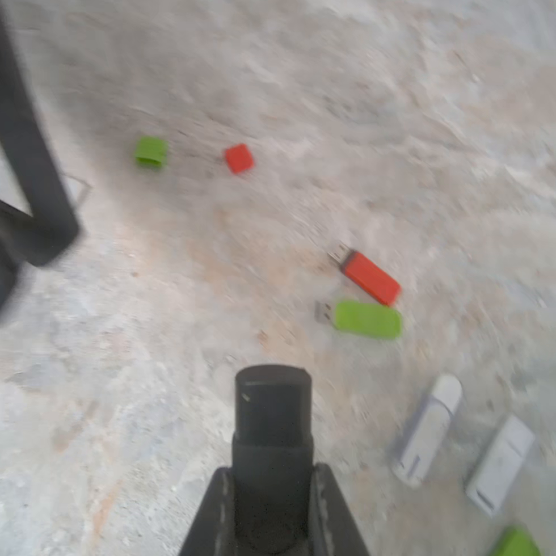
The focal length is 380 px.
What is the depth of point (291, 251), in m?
0.263
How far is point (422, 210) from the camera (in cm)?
28.8
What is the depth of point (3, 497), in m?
0.199
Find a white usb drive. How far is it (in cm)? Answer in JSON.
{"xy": [503, 460], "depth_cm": 24.1}
